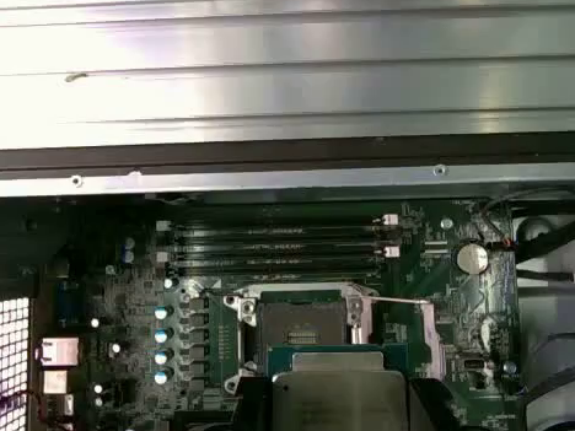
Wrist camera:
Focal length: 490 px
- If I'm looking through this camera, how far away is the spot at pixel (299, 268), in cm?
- I'd say 32.6 cm.
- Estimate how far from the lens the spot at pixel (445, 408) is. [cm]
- 12.4 cm, roughly.
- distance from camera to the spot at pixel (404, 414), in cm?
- 15.1 cm or so.
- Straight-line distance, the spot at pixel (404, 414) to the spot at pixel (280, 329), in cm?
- Approximately 17.7 cm.
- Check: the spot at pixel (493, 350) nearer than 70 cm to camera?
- Yes.
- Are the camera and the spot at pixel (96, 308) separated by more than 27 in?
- No.
